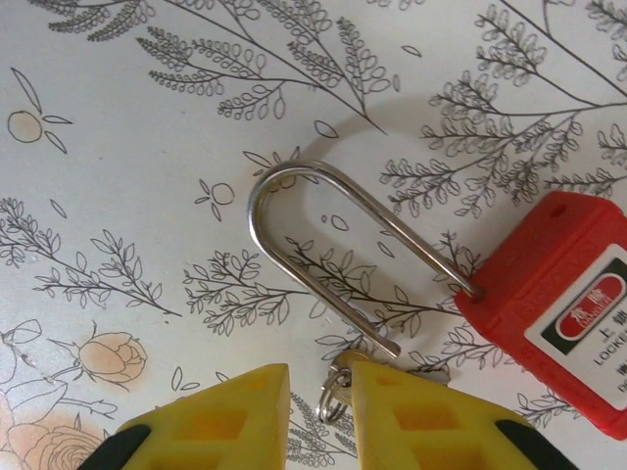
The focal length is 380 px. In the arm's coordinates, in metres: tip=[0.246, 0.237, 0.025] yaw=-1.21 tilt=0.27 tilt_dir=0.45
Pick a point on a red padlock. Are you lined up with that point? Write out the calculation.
Red padlock: pixel (554, 304)
Spot straight below the gripper: (321, 353)
Offset right in the image ≈ 0.050 m
Offset up in the image ≈ 0.022 m
Image right, in the arm's axes = (cos(yaw), sin(yaw)) = (cos(-1.21), sin(-1.21)) = (0.353, -0.936)
Image up, in the arm's axes = (-sin(yaw), cos(yaw)) = (0.936, 0.353)
Move = offset right · image right + offset up · image up = 0.050 · (0.353, -0.936) + 0.022 · (0.936, 0.353) = (0.038, -0.039) m
Goal = tip + move = (0.246, 0.237) + (0.038, -0.039) = (0.284, 0.198) m
Distance to move = √(0.038² + (-0.039)²) = 0.054 m
Lined up (within 0.02 m)? 0.054 ≥ 0.02, so no
